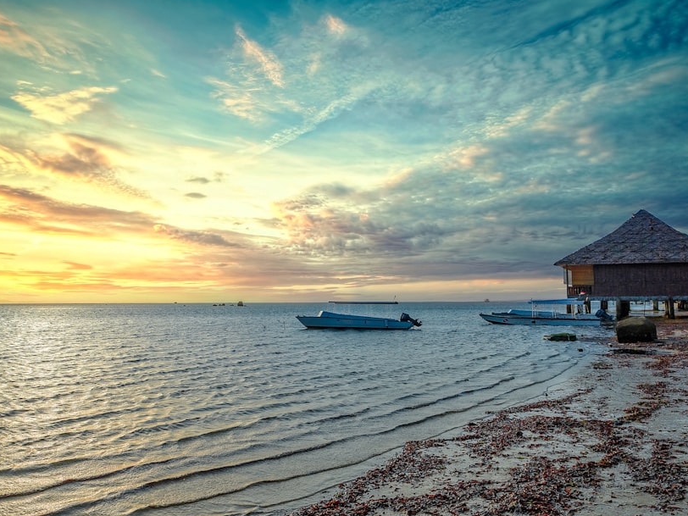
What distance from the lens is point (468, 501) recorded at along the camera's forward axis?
25.0ft

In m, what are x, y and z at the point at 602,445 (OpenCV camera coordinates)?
(5.38, 3.90, 10.23)

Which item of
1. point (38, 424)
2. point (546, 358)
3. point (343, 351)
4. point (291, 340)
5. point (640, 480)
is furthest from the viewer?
point (291, 340)

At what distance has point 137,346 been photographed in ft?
141

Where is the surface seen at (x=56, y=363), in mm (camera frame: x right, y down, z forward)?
(-18853, 6913, 31763)

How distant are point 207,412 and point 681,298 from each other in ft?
163

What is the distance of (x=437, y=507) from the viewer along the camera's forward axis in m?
7.43

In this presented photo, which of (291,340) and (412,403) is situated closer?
(412,403)

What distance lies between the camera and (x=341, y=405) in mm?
16687

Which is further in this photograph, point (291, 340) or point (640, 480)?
point (291, 340)

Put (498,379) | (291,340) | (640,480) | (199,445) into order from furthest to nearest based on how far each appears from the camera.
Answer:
(291,340), (498,379), (199,445), (640,480)

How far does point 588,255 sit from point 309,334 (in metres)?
31.2

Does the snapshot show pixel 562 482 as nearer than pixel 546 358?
Yes

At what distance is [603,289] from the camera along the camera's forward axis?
163ft

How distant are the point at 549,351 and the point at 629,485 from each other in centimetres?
2742

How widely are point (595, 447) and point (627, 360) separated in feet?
60.4

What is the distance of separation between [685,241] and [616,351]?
27.2m

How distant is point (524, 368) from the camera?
2541cm

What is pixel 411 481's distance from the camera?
8.78m

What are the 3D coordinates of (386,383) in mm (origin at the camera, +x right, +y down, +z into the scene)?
(1852, 5472, 21273)

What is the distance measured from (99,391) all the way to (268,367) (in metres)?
9.47

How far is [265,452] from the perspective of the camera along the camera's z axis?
1146 cm

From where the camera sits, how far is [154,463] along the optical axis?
1073 centimetres
